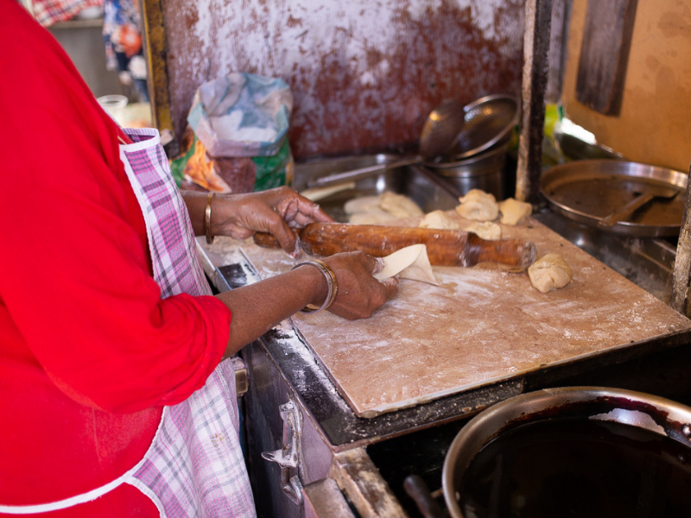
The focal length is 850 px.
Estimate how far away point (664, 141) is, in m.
1.342
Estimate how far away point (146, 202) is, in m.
0.873
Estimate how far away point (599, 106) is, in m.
1.483
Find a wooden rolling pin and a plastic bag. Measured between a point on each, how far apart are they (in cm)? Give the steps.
Wooden rolling pin: pixel (402, 238), depth ≈ 112.0 cm
Plastic bag: pixel (242, 115), depth ≈ 142.0 cm
Offset across the image ≈ 32.8 cm
Depth offset = 142.0 − 112.0 = 30.0 cm
Total distance = √(offset across the image² + depth offset²) = √(32.8² + 30.0²) = 44.5 cm
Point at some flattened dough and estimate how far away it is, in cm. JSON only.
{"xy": [381, 209], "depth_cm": 149.8}
